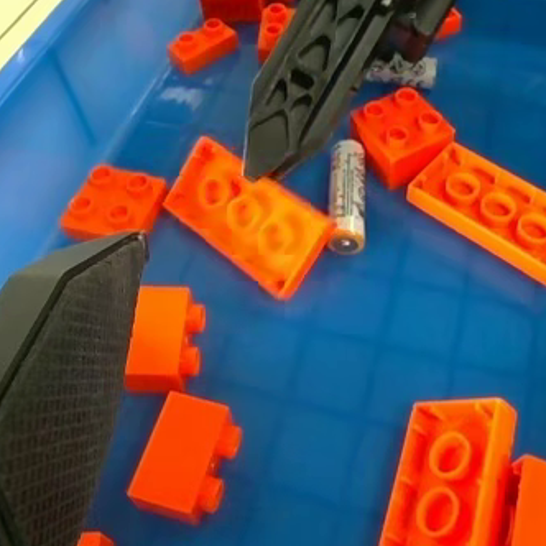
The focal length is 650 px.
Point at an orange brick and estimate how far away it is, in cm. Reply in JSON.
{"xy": [176, 485], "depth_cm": 17.1}
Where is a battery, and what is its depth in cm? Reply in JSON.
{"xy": [349, 153], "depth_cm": 24.2}
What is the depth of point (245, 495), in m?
0.182
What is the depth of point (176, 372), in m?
0.189
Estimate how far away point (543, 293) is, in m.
0.217
